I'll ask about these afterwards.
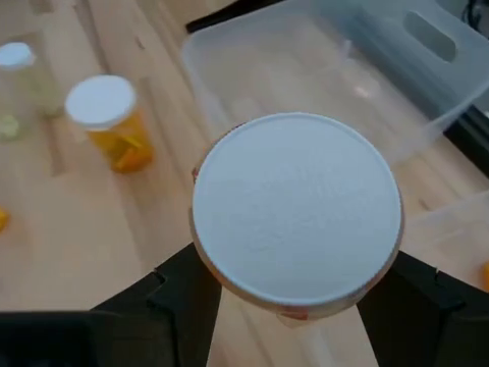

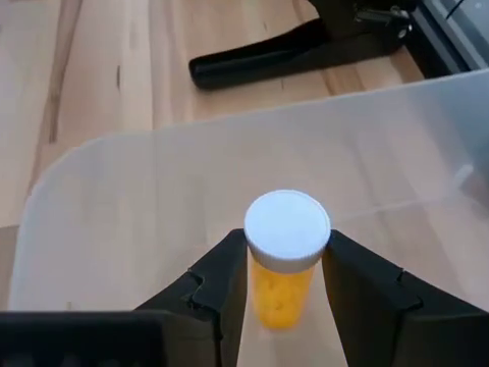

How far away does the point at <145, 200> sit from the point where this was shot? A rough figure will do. I'd estimate 0.18 meters.
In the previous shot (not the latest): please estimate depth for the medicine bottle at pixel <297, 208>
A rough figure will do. That's 0.07 meters.
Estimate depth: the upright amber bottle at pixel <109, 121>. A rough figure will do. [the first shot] 0.22 meters from the camera.
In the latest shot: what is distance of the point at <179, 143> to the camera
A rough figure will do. Estimated at 0.10 meters.
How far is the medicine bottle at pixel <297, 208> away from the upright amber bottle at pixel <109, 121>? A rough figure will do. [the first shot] Close to 0.19 meters.
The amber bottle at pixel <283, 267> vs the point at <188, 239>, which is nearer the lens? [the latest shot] That would be the amber bottle at pixel <283, 267>.
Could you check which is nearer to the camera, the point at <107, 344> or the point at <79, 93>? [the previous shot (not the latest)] That would be the point at <107, 344>.
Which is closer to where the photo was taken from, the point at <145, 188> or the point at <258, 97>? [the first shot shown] The point at <145, 188>.
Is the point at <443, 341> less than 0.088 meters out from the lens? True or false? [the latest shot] True
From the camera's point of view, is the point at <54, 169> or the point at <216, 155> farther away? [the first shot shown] I think the point at <54, 169>.
